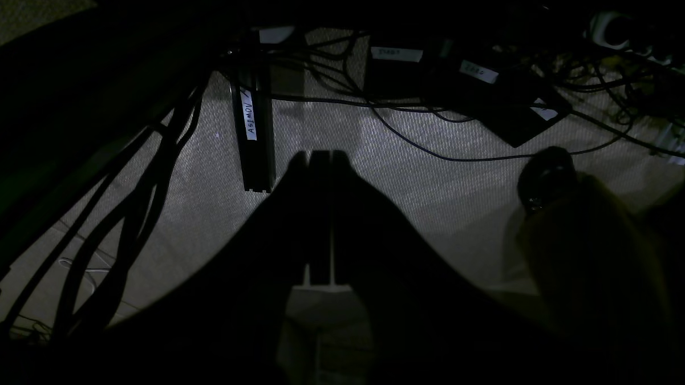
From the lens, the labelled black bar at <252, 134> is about 629 mm away.
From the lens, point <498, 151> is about 673 mm away.
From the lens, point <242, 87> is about 572 mm away.
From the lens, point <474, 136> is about 654 mm away.
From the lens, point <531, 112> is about 573 mm away.
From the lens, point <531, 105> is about 565 mm away.
